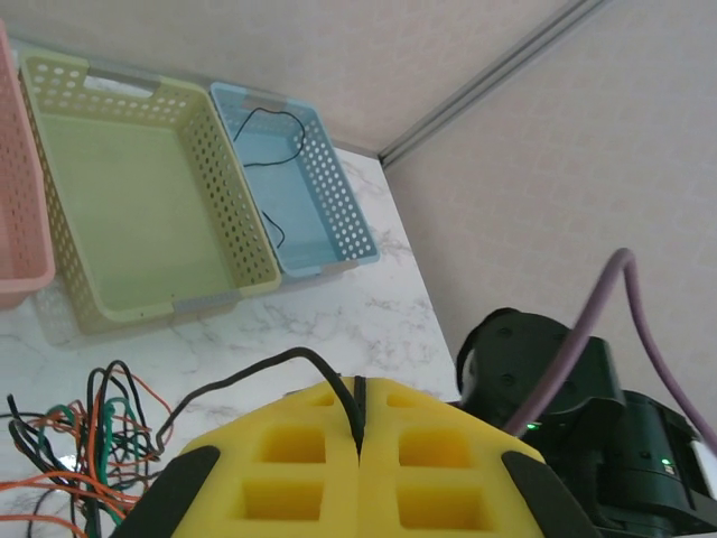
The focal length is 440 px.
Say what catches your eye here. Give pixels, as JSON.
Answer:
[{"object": "black strand", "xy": [325, 368]}]

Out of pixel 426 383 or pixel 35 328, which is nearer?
pixel 35 328

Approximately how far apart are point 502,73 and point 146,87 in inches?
25.71

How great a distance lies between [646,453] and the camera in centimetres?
24.5

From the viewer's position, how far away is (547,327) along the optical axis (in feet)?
0.733

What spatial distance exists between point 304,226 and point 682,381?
0.647 metres

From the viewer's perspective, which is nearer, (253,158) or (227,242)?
(227,242)

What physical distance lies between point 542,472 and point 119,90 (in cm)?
61.3

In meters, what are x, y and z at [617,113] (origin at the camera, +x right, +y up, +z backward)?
(0.446, 0.263, -0.738)

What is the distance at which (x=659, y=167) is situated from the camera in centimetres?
69.9

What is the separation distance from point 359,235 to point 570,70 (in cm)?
50.0

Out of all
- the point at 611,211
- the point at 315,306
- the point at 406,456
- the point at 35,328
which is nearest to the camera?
the point at 406,456

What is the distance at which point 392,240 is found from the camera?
0.899 meters

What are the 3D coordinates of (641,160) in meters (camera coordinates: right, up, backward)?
(0.471, 0.177, -0.715)

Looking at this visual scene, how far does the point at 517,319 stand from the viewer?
0.228 m

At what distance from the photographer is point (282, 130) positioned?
0.751 meters

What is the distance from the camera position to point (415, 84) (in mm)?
843

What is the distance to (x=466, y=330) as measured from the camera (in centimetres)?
92.8
